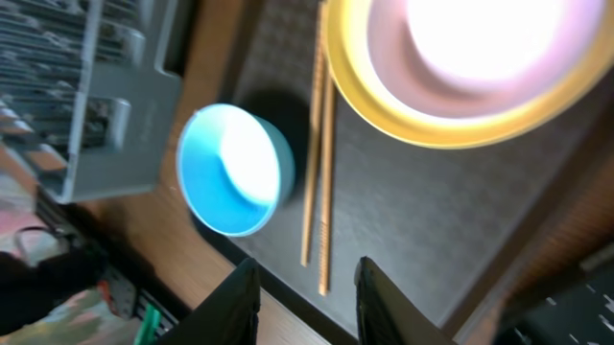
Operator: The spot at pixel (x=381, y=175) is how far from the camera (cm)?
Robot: 26.1 centimeters
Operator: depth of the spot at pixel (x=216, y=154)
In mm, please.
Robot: 334 millimeters
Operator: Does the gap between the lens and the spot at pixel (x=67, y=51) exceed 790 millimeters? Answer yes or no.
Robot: no
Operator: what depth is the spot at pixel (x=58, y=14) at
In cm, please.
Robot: 41.3 centimeters
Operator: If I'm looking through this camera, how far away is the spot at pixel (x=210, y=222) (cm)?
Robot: 30.2 centimeters
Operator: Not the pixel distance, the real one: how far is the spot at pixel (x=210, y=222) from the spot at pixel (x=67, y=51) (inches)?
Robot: 13.2 inches
